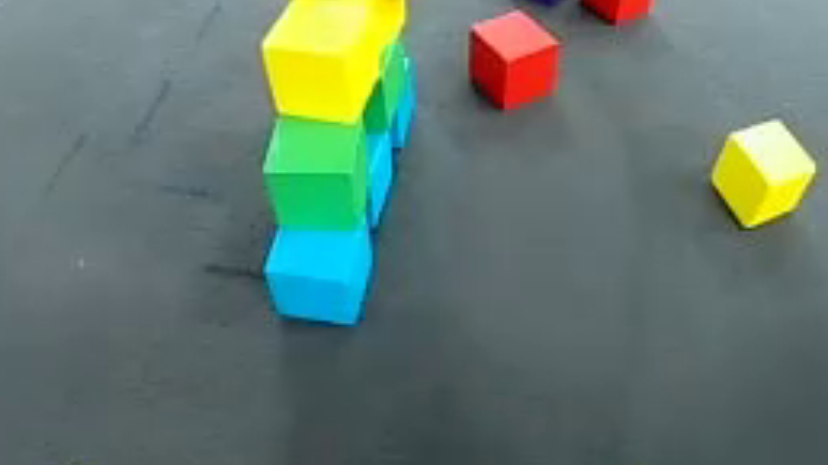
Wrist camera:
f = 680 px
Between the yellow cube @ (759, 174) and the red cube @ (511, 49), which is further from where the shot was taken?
the red cube

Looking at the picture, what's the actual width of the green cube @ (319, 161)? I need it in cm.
approximately 3.4 centimetres

